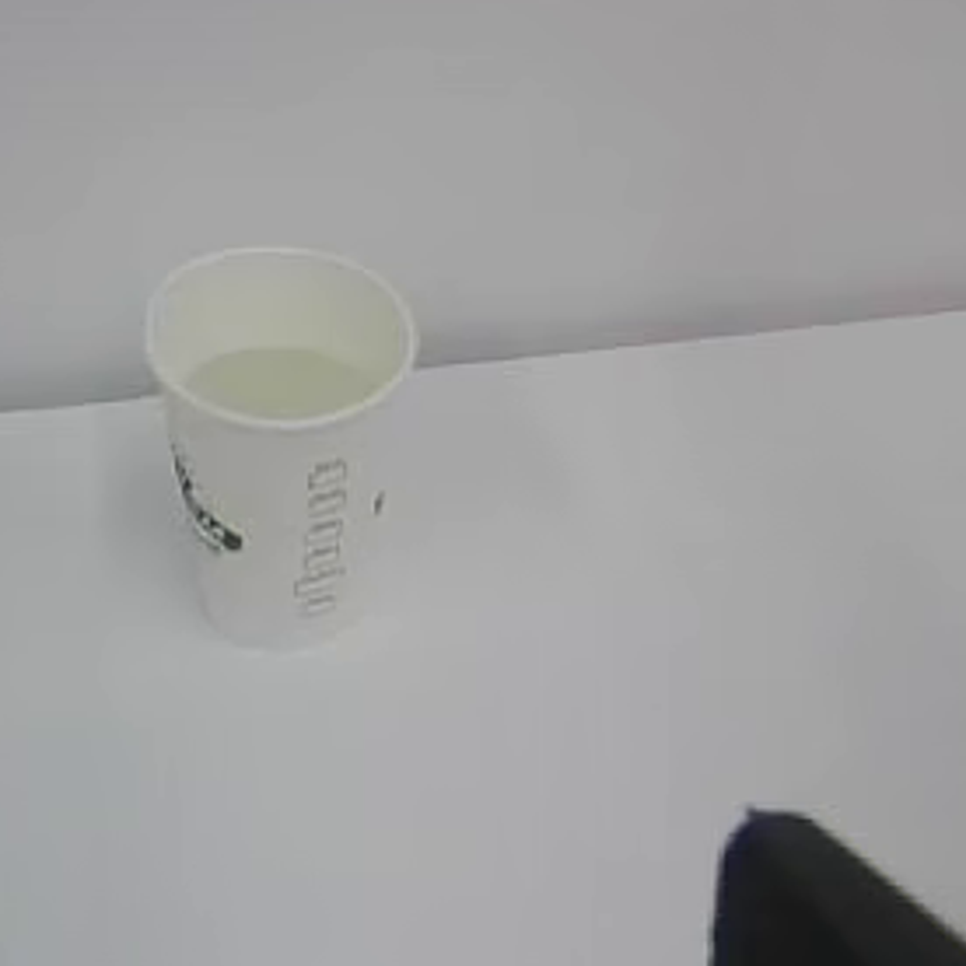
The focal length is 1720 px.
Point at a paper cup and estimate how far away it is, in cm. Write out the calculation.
Location: (278, 348)
Edges: (281, 250), (281, 645)
Size in pixels = 645 - 250 = 395 px
Actual size ≈ 13.2 cm
Distance = focal length · actual size / size in pixels = 1720 · 13.2 / 395 = 57.5 cm
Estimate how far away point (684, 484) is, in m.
0.641
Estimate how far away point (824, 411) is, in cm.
67.0
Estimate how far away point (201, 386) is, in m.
0.560
